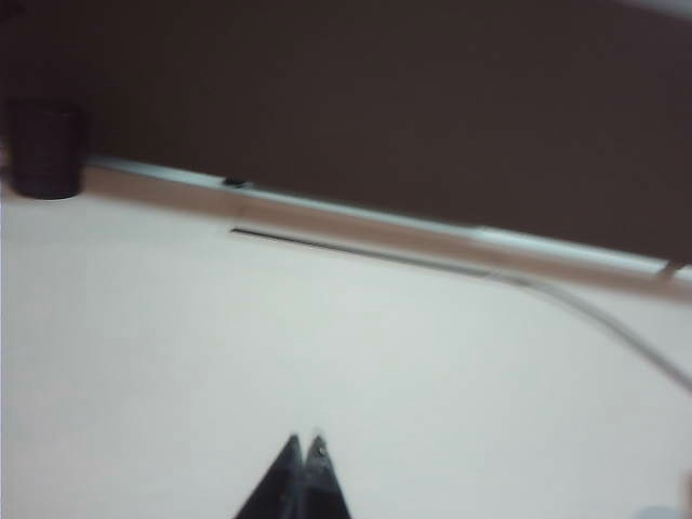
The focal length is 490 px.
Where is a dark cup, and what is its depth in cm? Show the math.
Position in the image: (47, 134)
Edges: (45, 101), (45, 198)
Size in the image = 198 - 101 = 97 px
Physical size: about 10.9 cm
Distance from the camera = focal length * physical size / size in the image = 490 * 10.9 / 97 = 55.1 cm
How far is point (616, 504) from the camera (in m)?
0.32
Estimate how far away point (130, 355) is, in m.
0.34
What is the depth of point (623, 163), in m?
0.65
